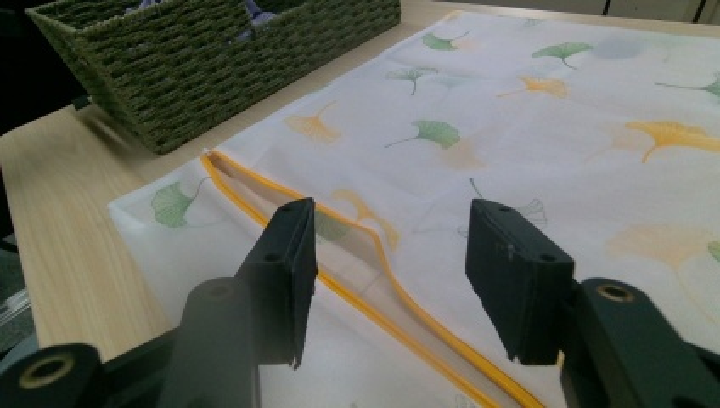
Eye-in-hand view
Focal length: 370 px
The spot at pixel (590,82) is at a depth of 321 millimetres.
The segment joining the spot at pixel (590,82) and the spot at pixel (500,186) has a length of 161 millimetres.
A straight line from the spot at pixel (517,75) to the spot at pixel (60,46) would be 472 millimetres long.
The spot at pixel (500,186) is at a depth of 249 millimetres.
The spot at pixel (279,53) sits 411 millimetres from the camera.
Comparing how far the spot at pixel (462,284) and the spot at pixel (60,46) are from the camera, the nearer is the spot at pixel (462,284).
